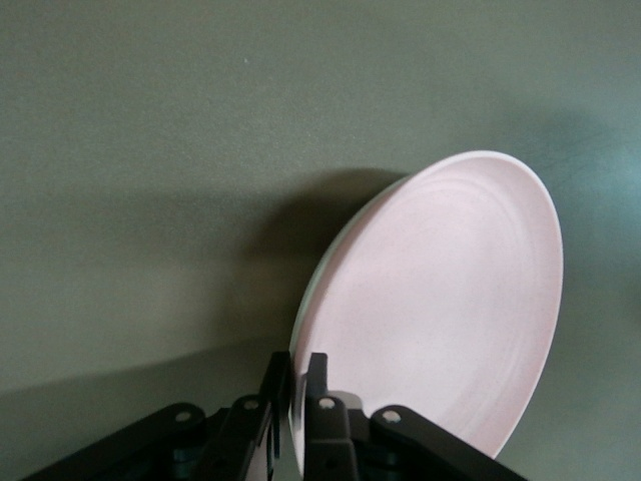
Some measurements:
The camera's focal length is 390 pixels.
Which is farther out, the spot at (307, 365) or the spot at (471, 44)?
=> spot at (471, 44)
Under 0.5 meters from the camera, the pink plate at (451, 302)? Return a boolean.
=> True
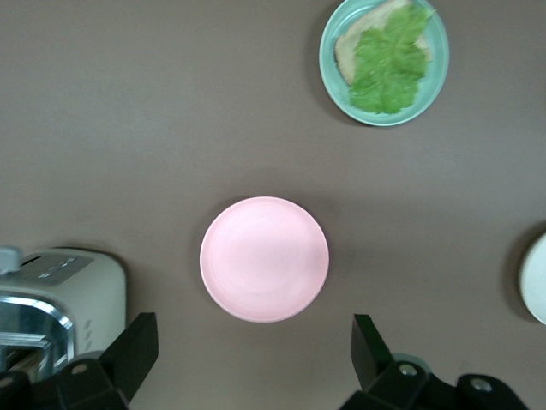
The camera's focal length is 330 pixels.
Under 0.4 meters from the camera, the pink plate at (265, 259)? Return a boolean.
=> False
